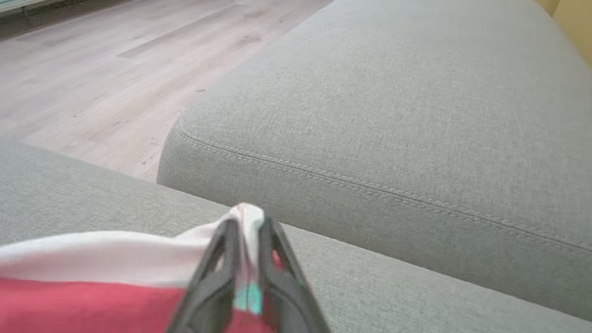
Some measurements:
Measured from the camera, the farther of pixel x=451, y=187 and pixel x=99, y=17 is pixel x=99, y=17.
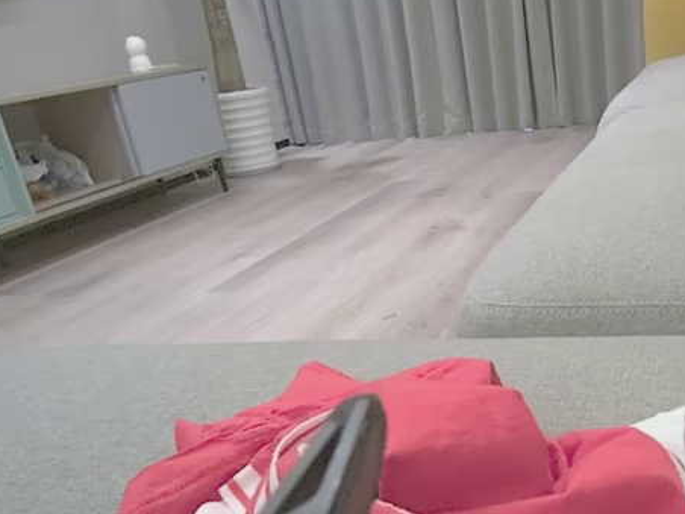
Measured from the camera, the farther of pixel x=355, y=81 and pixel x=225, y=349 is pixel x=355, y=81.
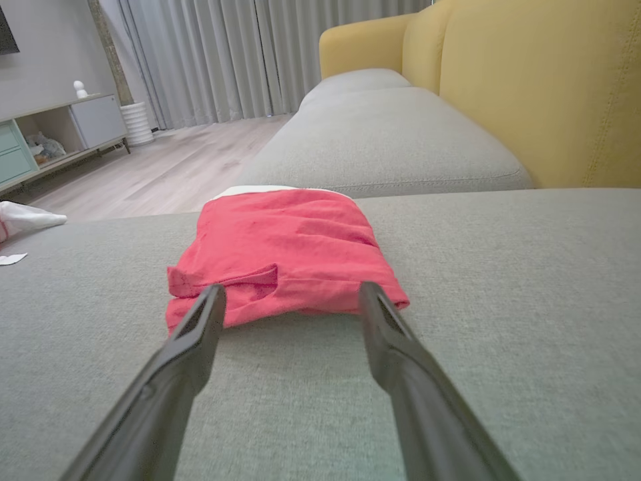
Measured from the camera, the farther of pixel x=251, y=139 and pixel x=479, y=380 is pixel x=251, y=139.
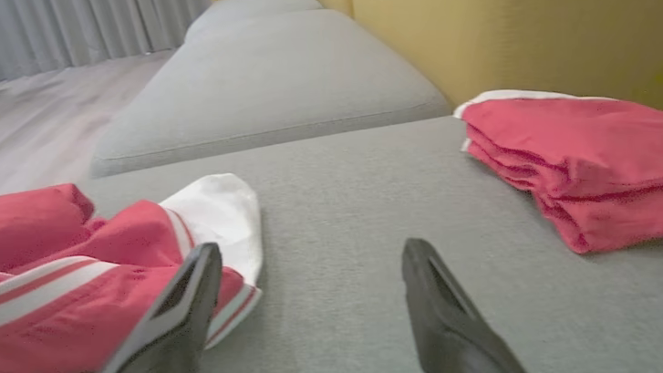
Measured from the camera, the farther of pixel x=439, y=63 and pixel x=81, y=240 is pixel x=439, y=63.
